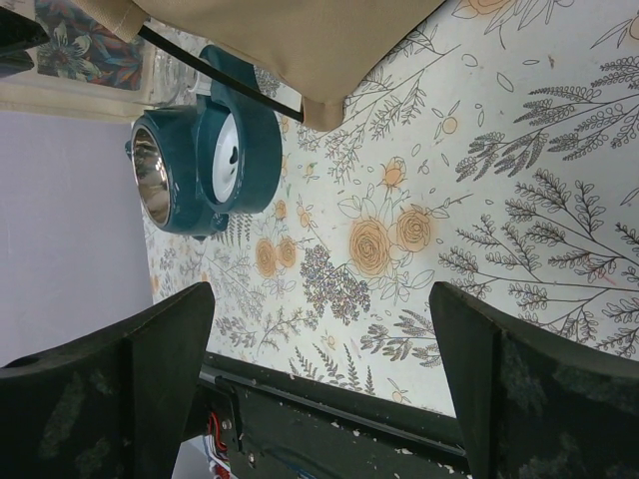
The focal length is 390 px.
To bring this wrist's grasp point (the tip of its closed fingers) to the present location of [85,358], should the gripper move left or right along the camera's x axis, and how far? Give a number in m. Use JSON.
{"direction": "left", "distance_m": 0.046}

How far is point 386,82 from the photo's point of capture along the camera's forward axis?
0.813ft

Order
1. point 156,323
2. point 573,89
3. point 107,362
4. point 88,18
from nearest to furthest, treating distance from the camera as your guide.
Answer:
point 107,362
point 156,323
point 573,89
point 88,18

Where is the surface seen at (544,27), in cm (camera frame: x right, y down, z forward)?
(9.9, -9.7, 17.3)

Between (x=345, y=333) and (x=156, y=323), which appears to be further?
(x=345, y=333)

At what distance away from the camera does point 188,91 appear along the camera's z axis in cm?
51.4

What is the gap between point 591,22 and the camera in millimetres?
159

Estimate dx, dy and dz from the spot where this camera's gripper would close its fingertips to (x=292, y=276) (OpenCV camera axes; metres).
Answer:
(-0.027, 0.011, 0.206)

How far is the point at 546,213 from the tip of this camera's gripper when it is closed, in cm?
11.5

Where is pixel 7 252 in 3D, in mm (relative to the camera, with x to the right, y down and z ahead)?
(-549, 16, 672)

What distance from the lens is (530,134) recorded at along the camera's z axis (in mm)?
182

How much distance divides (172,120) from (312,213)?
0.215m

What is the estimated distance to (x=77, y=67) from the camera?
0.551 m

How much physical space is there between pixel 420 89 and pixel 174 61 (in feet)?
1.462

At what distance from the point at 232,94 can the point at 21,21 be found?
153mm

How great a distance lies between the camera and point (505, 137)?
0.628 feet

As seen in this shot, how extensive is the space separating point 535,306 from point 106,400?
18.2cm

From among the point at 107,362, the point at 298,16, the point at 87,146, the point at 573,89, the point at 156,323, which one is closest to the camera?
the point at 107,362

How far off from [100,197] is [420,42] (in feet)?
2.405

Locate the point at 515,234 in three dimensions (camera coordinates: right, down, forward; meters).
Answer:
(0.095, -0.005, 0.192)

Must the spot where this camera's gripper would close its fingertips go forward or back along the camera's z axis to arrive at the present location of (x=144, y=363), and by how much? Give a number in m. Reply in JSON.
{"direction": "back", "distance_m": 0.055}

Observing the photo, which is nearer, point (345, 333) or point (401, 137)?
point (401, 137)

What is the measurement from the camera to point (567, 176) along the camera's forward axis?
0.171 meters

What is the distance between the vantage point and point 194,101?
0.501 m

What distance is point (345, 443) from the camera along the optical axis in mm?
314

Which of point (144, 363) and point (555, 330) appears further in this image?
point (555, 330)

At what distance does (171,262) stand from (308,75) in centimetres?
48.1
